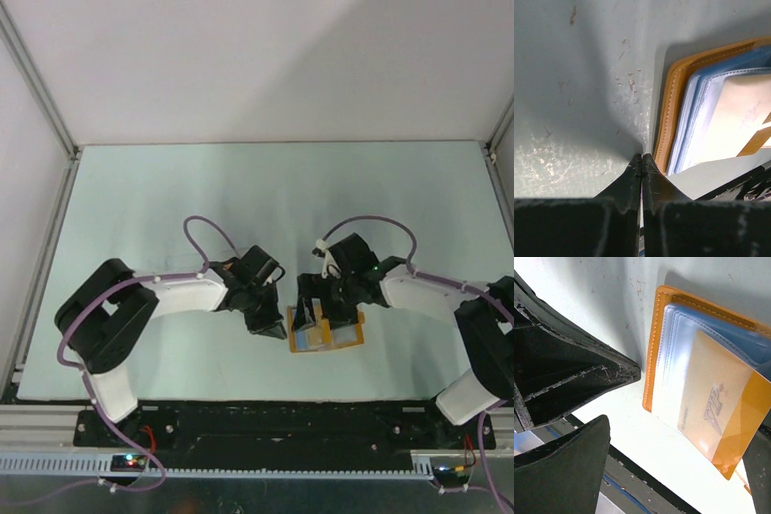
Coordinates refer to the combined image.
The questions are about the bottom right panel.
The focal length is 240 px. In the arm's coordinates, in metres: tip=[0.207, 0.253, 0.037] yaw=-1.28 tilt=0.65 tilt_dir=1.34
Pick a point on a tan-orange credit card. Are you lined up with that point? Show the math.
Tan-orange credit card: pixel (720, 404)
Where the gripper would land, going straight down: (684, 408)
Error right in the image ≈ 0.026 m
Error up in the image ≈ 0.018 m
Image right, in the arm's axes = (cos(yaw), sin(yaw)) = (cos(-1.28), sin(-1.28)) = (0.287, -0.958)
Image up, in the arm's axes = (-sin(yaw), cos(yaw)) = (0.958, 0.287)
Move = error right · image right + error up · image up = 0.026 · (0.287, -0.958) + 0.018 · (0.958, 0.287) = (0.025, -0.020) m
New position = tip + move = (0.207, 0.253) + (0.025, -0.020) = (0.232, 0.233) m
Length of the move = √(0.025² + (-0.020)²) = 0.032 m
Lined up (within 0.02 m)? 0.032 ≥ 0.02, so no
